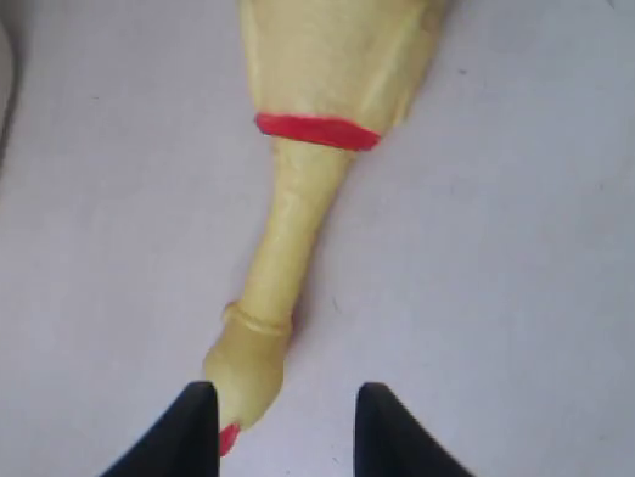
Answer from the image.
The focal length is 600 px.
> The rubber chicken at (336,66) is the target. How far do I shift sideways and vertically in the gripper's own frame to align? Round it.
Right 2 cm, up 6 cm
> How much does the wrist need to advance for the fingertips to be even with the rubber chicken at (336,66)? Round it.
14 cm
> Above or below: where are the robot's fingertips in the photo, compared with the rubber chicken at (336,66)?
Below
